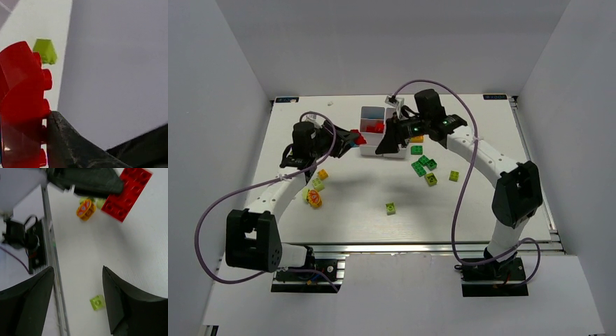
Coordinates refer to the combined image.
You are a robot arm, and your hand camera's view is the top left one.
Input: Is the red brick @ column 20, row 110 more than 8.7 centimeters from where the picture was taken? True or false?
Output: True
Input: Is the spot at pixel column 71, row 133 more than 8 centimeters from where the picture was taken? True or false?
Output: True
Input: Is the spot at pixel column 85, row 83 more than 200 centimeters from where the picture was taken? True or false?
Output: False
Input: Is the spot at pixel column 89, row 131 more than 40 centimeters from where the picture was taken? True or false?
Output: True
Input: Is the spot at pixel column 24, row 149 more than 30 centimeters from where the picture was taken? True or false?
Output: False
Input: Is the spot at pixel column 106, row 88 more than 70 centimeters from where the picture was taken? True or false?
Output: True
